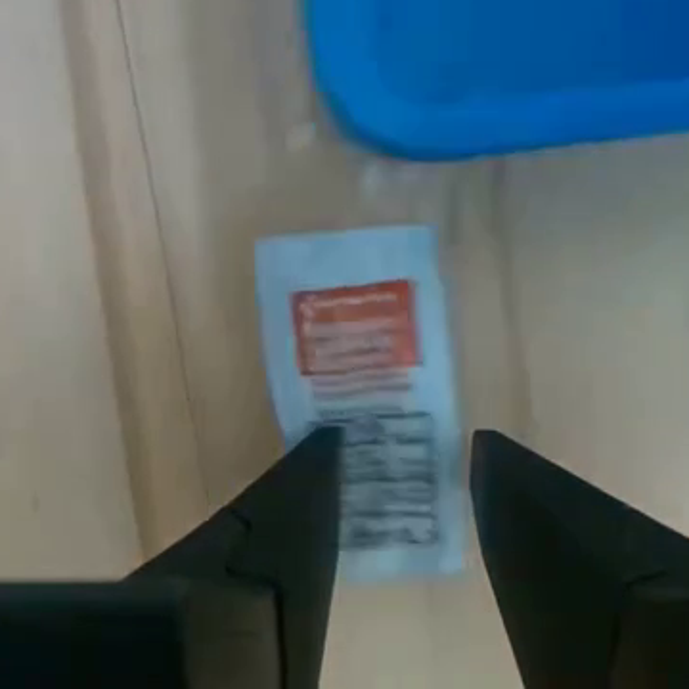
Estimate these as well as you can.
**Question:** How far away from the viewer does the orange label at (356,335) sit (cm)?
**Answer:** Close to 10.8 centimetres.

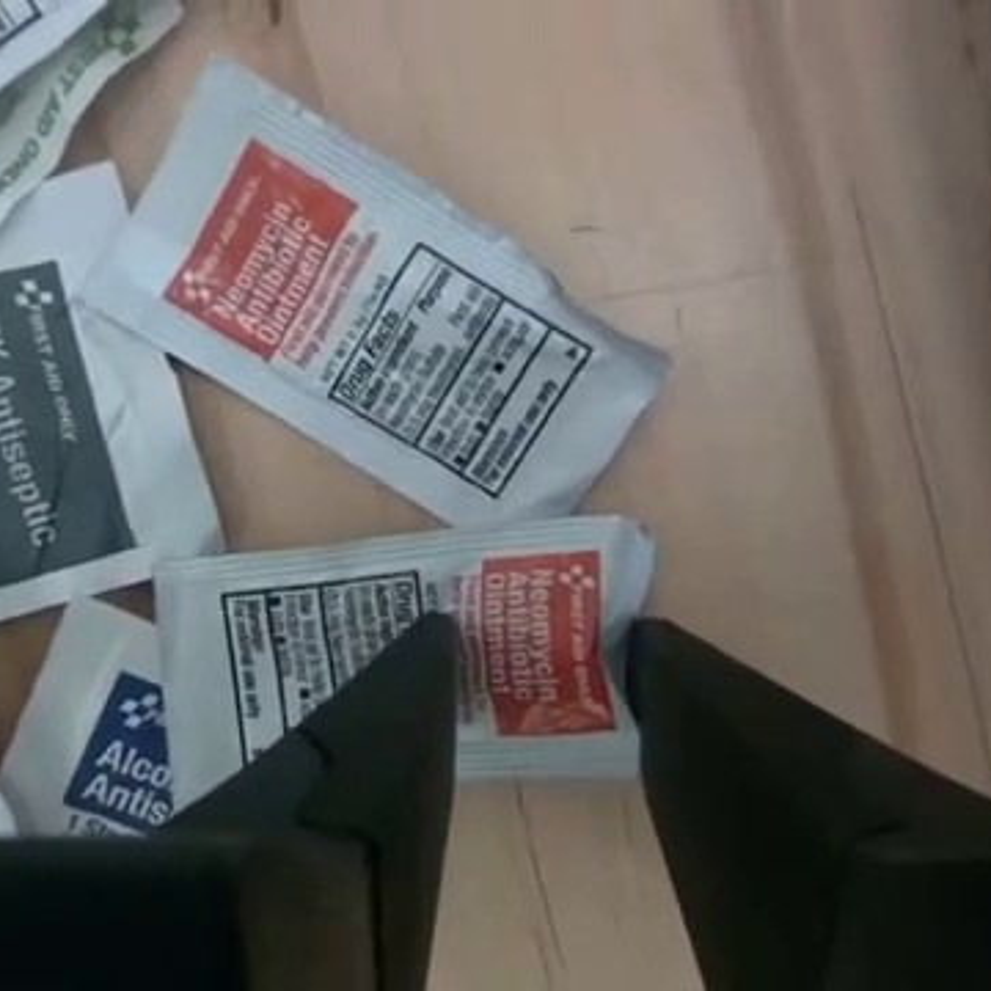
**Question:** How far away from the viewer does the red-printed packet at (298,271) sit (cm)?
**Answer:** Close to 10.5 centimetres.

